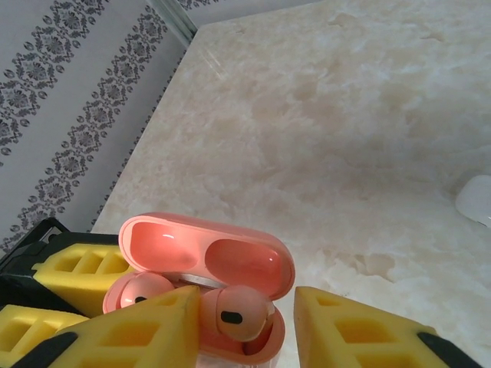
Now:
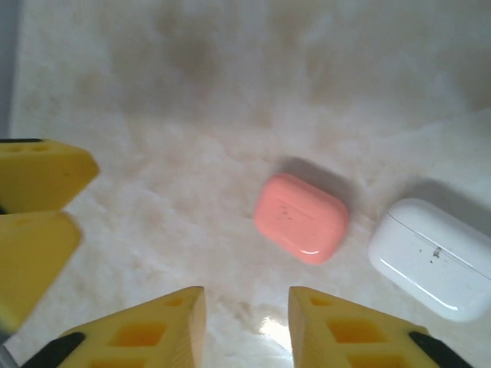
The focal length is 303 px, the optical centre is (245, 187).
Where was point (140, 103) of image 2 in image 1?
[275, 136]
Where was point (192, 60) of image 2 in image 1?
[323, 114]
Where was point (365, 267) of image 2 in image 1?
[451, 221]
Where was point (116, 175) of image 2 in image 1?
[246, 180]
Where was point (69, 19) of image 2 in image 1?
[216, 89]
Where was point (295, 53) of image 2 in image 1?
[398, 113]
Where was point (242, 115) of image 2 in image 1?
[360, 143]
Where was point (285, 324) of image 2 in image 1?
[393, 265]
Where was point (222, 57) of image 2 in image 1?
[346, 114]
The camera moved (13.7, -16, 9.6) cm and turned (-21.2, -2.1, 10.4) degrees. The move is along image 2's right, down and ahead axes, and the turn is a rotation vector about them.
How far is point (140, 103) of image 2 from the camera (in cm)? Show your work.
In image 1: (275, 136)
Lens distortion: small
Without the rotation = (275, 136) rotated by (21.2, 2.1, -10.4) degrees = (269, 0)
Shift in x = 269 - 140 = 129 px
Pixels from centre = 269 - 245 = 24 px
Depth = (focal length · move right - pixels from centre · move ahead) / shift = (303 · 13.7 - 24 · 9.6) / 129 = (4151.1 - 230.4) / 129 = 3920.7 / 129 = 30.4 cm
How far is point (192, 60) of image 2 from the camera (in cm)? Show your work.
In image 1: (323, 114)
Lens distortion: small
Without the rotation = (323, 114) rotated by (21.2, 2.1, -10.4) degrees = (322, -42)
Shift in x = 322 - 192 = 130 px
Pixels from centre = 322 - 245 = 77 px
Depth = (focal length · move right - pixels from centre · move ahead) / shift = (303 · 13.7 - 77 · 9.6) / 130 = (4151.1 - 739.2) / 130 = 3411.9 / 130 = 26.2 cm
